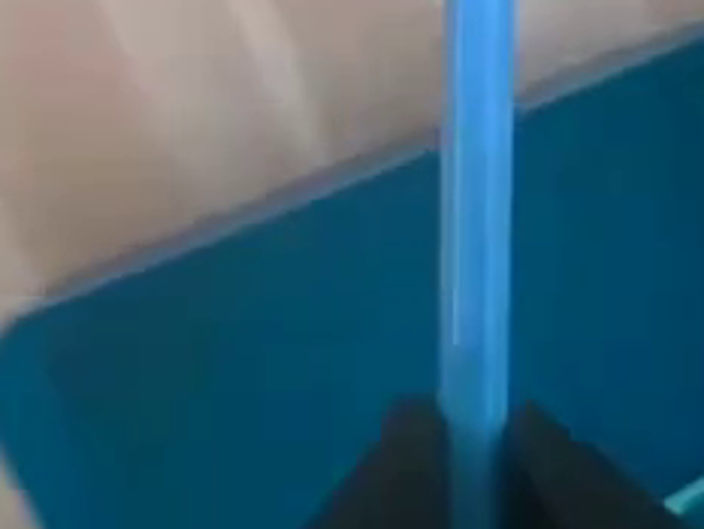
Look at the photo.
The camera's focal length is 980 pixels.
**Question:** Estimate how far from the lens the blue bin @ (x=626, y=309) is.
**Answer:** 338 mm

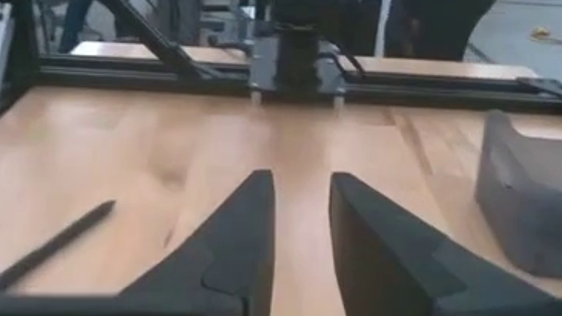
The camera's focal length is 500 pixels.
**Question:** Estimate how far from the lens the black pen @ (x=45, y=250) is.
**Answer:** 378 mm

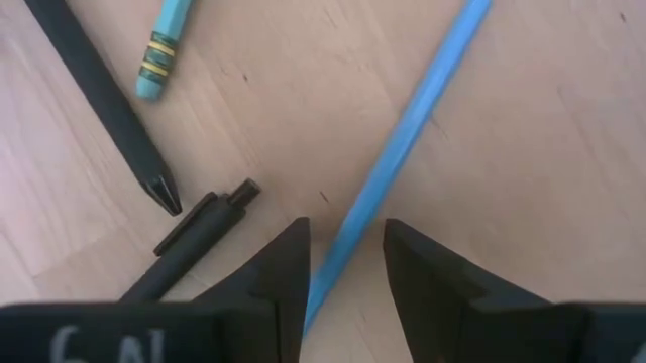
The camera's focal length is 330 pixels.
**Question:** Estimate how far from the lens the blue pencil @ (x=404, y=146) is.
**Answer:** 94 mm

